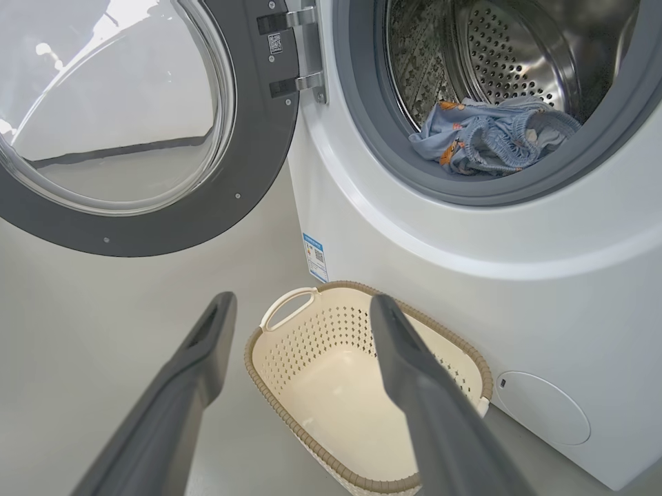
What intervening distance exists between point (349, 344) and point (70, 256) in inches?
32.77

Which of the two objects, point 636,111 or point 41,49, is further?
point 41,49

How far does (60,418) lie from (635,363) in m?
0.727

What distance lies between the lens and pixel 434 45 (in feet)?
1.740

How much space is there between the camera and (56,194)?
367mm

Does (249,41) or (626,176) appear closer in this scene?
(626,176)

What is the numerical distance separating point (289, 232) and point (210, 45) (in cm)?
54.7

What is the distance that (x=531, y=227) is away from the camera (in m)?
0.318

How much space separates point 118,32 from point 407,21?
1.263ft

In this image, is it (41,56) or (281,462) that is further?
(281,462)

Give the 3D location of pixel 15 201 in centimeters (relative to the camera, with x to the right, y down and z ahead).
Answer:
(-38.0, -5.6, 35.7)

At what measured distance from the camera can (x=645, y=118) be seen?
0.744ft

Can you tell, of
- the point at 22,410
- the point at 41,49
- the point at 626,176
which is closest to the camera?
the point at 626,176

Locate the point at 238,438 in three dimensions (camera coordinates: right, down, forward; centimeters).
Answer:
(-12.8, 26.7, 45.5)

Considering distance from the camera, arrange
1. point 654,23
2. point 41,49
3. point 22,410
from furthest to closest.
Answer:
point 22,410 > point 41,49 > point 654,23

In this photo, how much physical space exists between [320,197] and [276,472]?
0.386 metres

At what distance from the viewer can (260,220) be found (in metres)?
0.917

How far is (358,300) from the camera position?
0.511 metres

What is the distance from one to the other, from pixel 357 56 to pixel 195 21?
0.596ft

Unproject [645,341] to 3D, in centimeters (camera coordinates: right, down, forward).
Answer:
(23.8, 7.1, 27.2)

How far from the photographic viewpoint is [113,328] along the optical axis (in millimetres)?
637

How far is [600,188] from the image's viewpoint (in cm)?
26.4

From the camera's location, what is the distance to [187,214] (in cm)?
45.3
